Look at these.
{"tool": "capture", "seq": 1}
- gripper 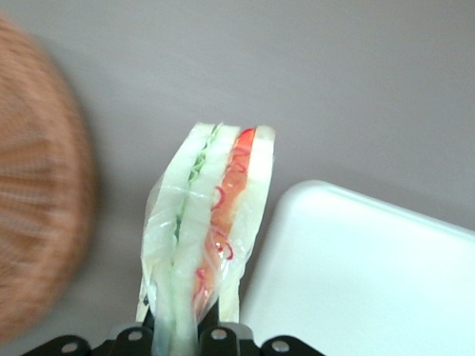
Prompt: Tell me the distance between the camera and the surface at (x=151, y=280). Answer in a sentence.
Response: Looking through the camera, the surface at (x=151, y=280) is about 5.1 inches away.

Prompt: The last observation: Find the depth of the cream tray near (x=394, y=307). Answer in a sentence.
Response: From where the picture was taken, the cream tray near (x=394, y=307) is about 13.8 inches away.

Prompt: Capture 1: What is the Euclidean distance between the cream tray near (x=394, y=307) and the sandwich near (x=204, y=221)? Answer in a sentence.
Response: The segment joining the cream tray near (x=394, y=307) and the sandwich near (x=204, y=221) has a length of 11.2 inches.

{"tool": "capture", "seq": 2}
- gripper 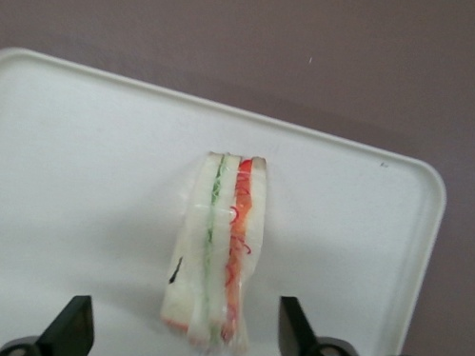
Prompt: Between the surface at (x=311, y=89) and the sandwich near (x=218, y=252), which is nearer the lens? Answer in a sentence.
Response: In the comparison between the sandwich near (x=218, y=252) and the surface at (x=311, y=89), the closer to the camera is the sandwich near (x=218, y=252).

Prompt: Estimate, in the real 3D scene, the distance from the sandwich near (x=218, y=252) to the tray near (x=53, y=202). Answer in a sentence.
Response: Between the sandwich near (x=218, y=252) and the tray near (x=53, y=202), the distance is 5.4 inches.

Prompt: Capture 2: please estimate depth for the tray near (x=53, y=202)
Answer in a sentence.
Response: Relative to the camera, the tray near (x=53, y=202) sits at a depth of 11.0 inches.

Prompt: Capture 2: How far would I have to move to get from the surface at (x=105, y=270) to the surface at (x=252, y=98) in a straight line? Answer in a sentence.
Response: The estimated distance from the surface at (x=252, y=98) to the surface at (x=105, y=270) is 7.2 inches.

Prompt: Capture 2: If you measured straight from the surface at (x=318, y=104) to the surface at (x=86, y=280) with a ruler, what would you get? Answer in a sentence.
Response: Going straight from the surface at (x=318, y=104) to the surface at (x=86, y=280) covers 9.3 inches.

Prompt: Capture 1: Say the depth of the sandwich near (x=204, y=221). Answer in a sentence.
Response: Judging by eye, the sandwich near (x=204, y=221) is 5.5 inches from the camera.

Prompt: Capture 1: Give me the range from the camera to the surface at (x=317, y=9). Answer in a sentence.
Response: From the lens, the surface at (x=317, y=9) is about 12.5 inches away.

